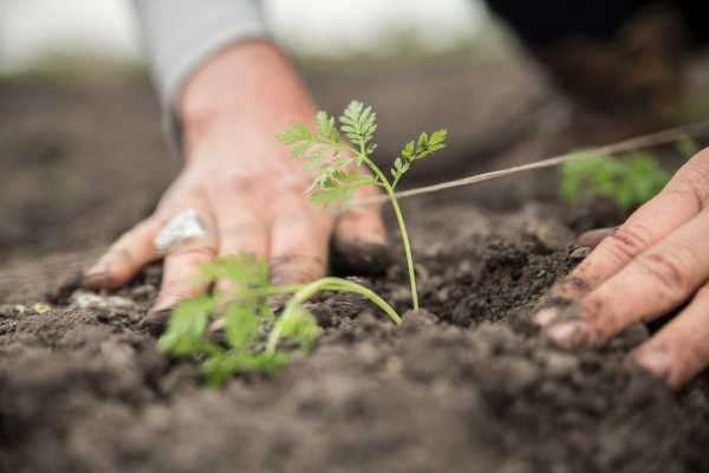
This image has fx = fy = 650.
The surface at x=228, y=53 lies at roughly 40 centimeters from the camera.
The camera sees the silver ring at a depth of 30 centimeters.
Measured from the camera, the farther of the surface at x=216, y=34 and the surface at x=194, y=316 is the surface at x=216, y=34.
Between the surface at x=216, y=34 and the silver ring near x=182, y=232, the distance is 16 centimeters.
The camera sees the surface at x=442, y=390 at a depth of 19 centimeters.
